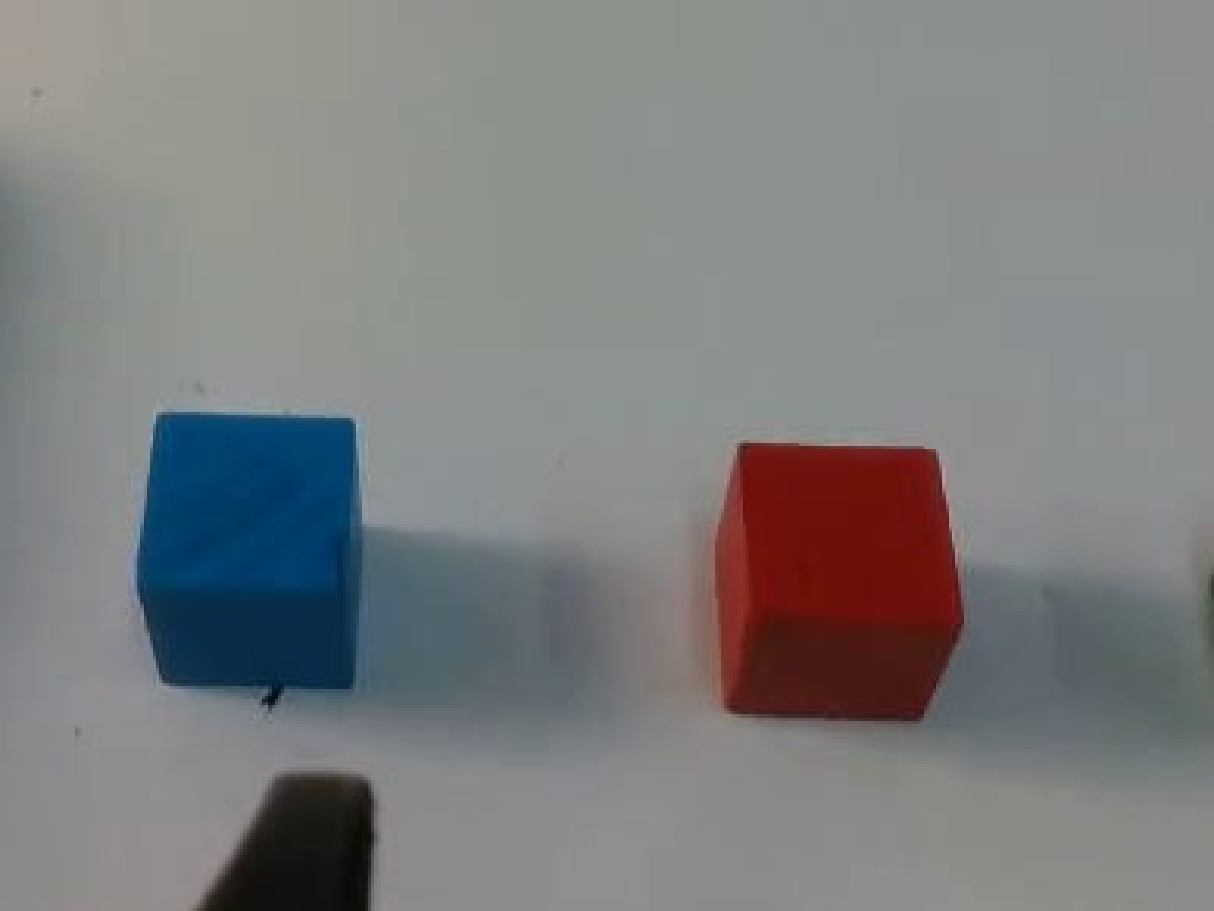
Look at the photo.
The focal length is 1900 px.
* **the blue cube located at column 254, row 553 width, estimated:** 49 millimetres
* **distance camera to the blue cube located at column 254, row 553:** 421 millimetres
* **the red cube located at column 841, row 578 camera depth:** 419 millimetres
